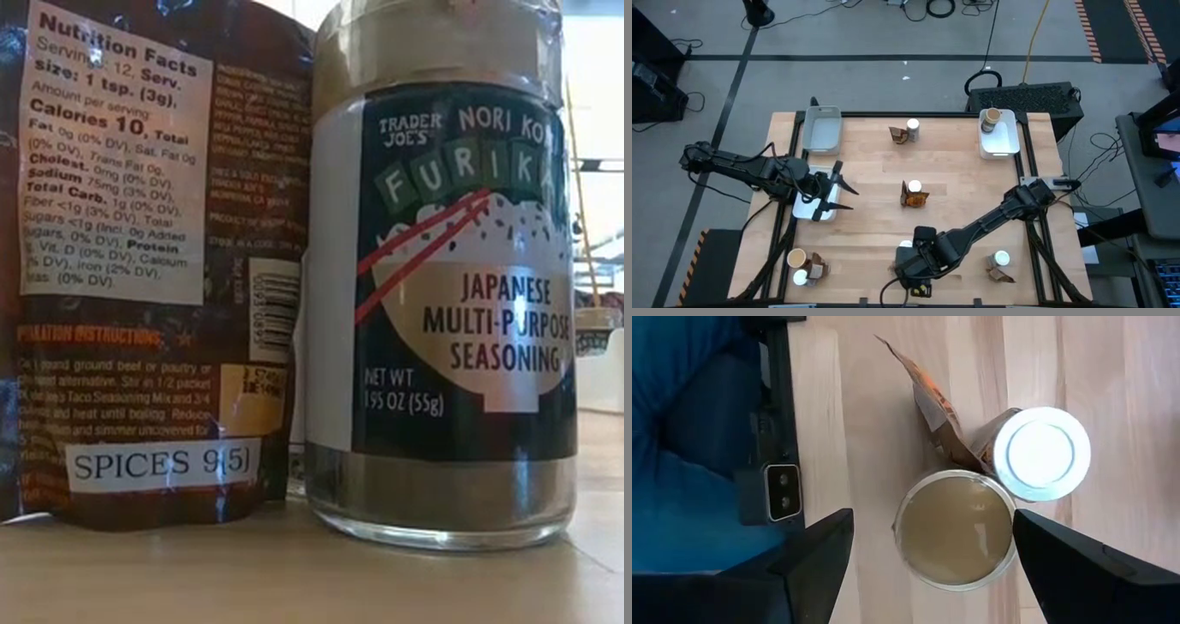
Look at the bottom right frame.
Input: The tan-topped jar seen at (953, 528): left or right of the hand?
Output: Right.
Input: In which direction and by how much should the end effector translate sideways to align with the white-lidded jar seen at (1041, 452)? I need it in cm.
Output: Right by 5.1 cm.
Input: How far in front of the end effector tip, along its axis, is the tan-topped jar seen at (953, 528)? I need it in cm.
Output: About 1.5 cm.
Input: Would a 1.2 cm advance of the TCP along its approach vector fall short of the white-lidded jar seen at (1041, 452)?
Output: Yes.
